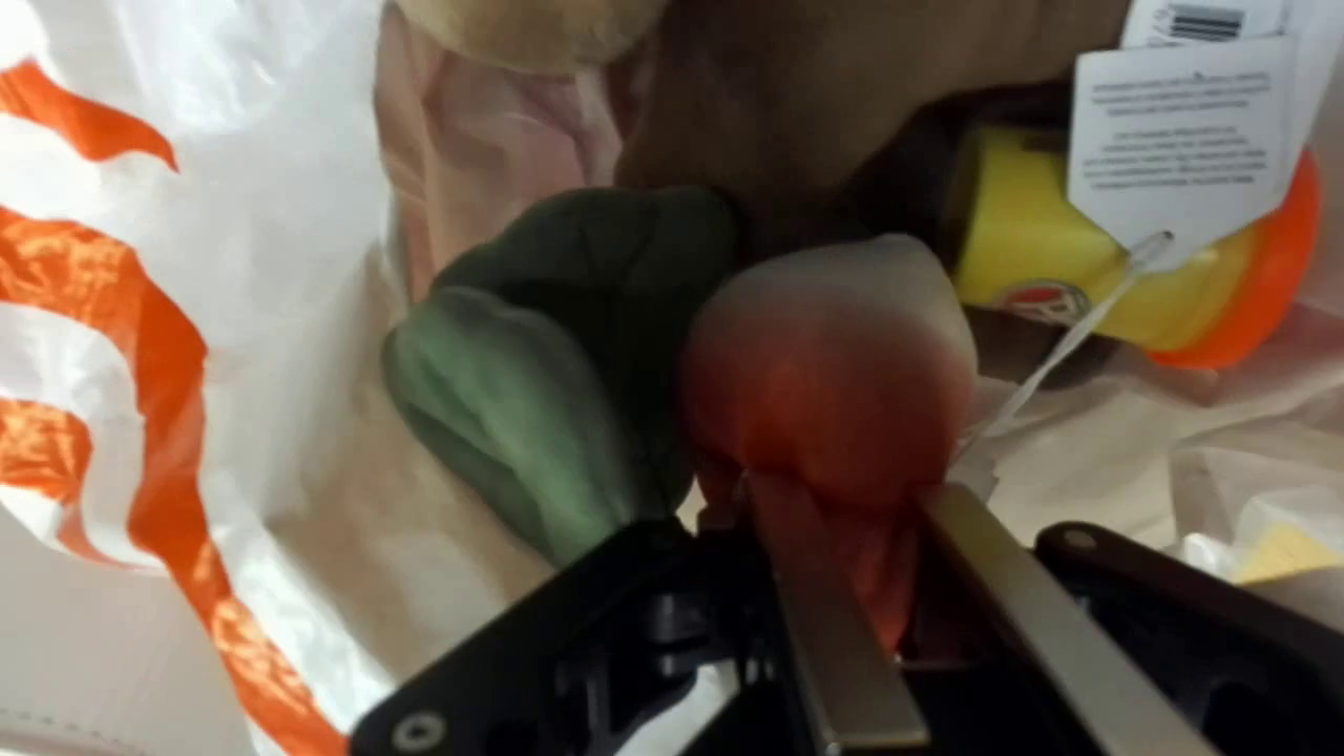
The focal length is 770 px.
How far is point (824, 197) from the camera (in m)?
0.185
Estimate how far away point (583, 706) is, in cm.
9.6
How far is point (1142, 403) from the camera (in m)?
0.210
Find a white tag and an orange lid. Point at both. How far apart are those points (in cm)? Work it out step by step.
White tag: at (1178, 150), depth: about 15.3 cm
Orange lid: at (1289, 229), depth: about 15.3 cm
Difference in the image plane: about 2.7 cm
Depth difference = 15.3 - 15.3 = 0.0 cm
Total distance = sqrt(difference in the image plane^2 + depth difference^2) = sqrt(2.7^2 + 0.0^2) = 2.7 cm
